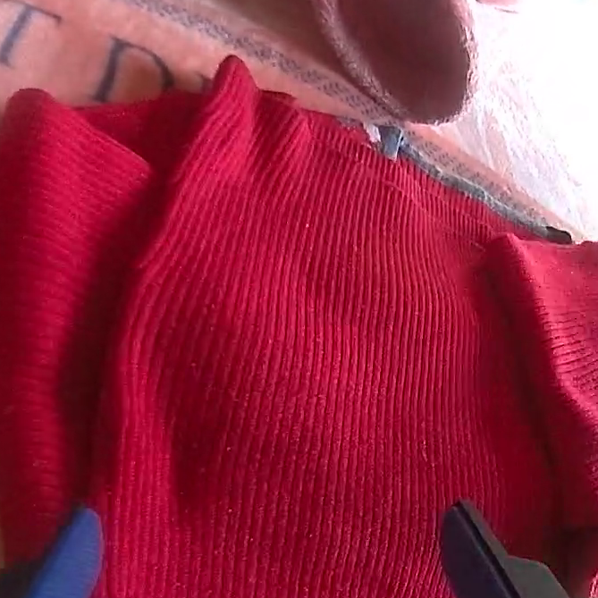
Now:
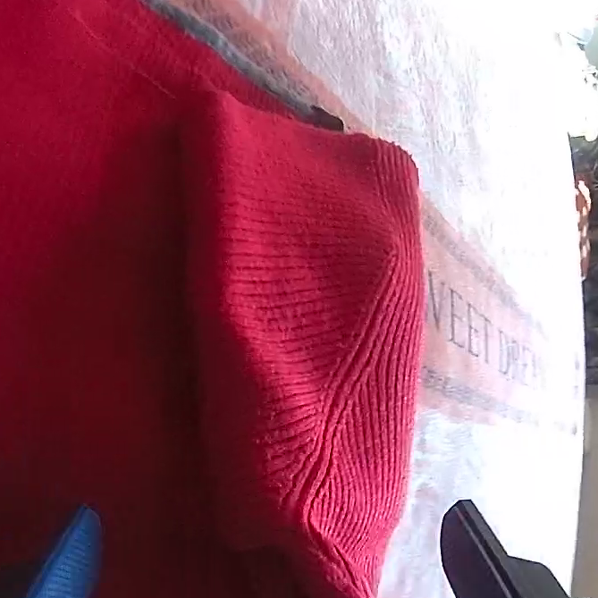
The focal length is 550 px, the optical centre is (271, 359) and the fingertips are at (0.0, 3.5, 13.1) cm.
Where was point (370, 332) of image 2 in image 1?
out of view
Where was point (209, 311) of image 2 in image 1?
[546, 388]
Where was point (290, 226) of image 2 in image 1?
[576, 320]
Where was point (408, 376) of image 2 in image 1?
out of view
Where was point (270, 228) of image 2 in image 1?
[566, 325]
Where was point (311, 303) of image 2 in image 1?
out of view
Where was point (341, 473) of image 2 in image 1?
out of view
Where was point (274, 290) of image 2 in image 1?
[579, 366]
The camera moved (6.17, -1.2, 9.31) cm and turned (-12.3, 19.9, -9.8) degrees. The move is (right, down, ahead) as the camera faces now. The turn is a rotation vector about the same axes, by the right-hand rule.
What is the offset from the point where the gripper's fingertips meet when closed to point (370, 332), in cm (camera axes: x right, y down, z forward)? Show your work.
In image 1: out of view, so can't triangulate
Depth by eye ≈ 19.3 cm
Right of the camera = (x - centre x) * depth / focal length = (370 - 271) * 19.3 / 550 = 3.5 cm
Down from the camera = (y - centre y) * depth / focal length = (332 - 359) * 19.3 / 550 = -0.9 cm
Offset = (right, down, depth) - fingertips = (3.5, -0.9, 19.3) - (0.0, 3.5, 13.1) = (3.5, -4.4, 6.2) cm
Between the fingers? no
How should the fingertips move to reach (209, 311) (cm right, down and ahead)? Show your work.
In image 1: (546, 388)
Lens distortion: too large to triangulate
Depth by eye ≈ 15.6 cm
Right of the camera = (x - centre x) * depth / focal length = (209 - 271) * 15.6 / 550 = -1.8 cm
Down from the camera = (y - centre y) * depth / focal length = (311 - 359) * 15.6 / 550 = -1.4 cm
Offset = (right, down, depth) - fingertips = (-1.8, -1.4, 15.6) - (0.0, 3.5, 13.1) = (-1.8, -4.9, 2.5) cm
Between the fingers? no
